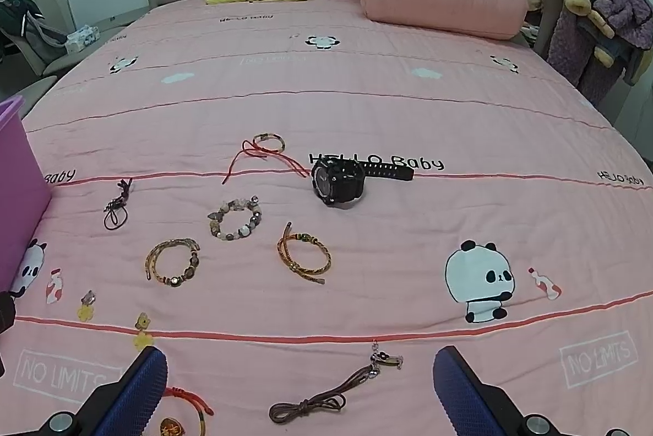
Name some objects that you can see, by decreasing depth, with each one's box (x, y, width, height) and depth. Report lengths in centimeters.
- beaded bracelet: [208, 196, 54, 45], 39.5 cm
- black wristwatch: [311, 156, 102, 49], 38.1 cm
- black cord: [269, 364, 109, 60], 26.2 cm

